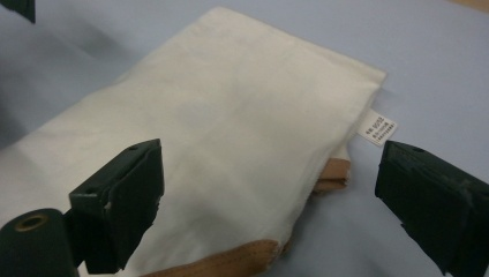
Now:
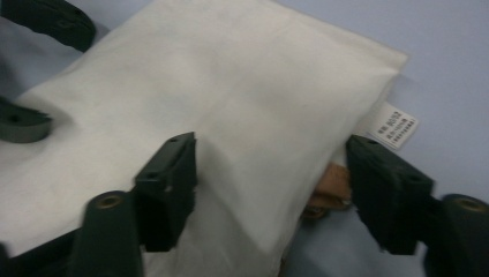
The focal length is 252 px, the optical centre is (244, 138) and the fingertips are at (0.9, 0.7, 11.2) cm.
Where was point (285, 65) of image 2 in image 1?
[291, 80]
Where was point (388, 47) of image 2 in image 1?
[371, 67]
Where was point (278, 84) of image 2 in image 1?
[285, 95]
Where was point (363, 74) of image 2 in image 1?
[352, 88]
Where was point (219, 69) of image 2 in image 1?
[238, 83]
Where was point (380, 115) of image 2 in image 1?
[367, 120]
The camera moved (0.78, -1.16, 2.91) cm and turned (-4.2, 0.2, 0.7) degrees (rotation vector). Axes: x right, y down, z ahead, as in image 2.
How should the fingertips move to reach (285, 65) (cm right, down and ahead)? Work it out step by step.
Same point in image 1: (291, 80)
Lens distortion: small
With the camera's turn undone = (291, 80) rotated by (4.2, -0.2, -0.7) degrees = (290, 60)
Disparity in x = 290 - 285 = 5 px, too small to triangulate
Depth: about 12.0 cm
Right of the camera = (x - centre x) * depth / focal length = (285 - 244) * 12.0 / 252 = 2.0 cm
Down from the camera = (y - centre y) * depth / focal length = (65 - 138) * 12.0 / 252 = -3.5 cm
From the fingertips = (right, down, depth) - fingertips = (2.0, -3.5, 12.0) - (0.9, 0.7, 11.2) = (1.1, -4.2, 0.8) cm
Is that point where the fingertips would close? no
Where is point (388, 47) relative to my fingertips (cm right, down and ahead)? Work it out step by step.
Same point in image 1: (371, 67)
Lens distortion: small
With the camera's turn undone = (371, 67) rotated by (4.2, -0.2, -0.7) degrees = (372, 45)
Disparity in x = 372 - 388 = -16 px
Pixels from centre = 372 - 244 = 128 px
Depth = (focal length * move right - pixels from centre * move ahead) / disparity = (252 * 0.78 - 128 * 2.91) / (-16) = (196.56 - 372.48) / (-16) = -175.92 / (-16) = 11.0 cm
Right of the camera = (x - centre x) * depth / focal length = (388 - 244) * 11.0 / 252 = 6.3 cm
Down from the camera = (y - centre y) * depth / focal length = (47 - 138) * 11.0 / 252 = -4.0 cm
From the fingertips = (right, down, depth) - fingertips = (6.3, -4.0, 11.0) - (0.9, 0.7, 11.2) = (5.4, -4.7, -0.2) cm
Is that point where the fingertips would close? no
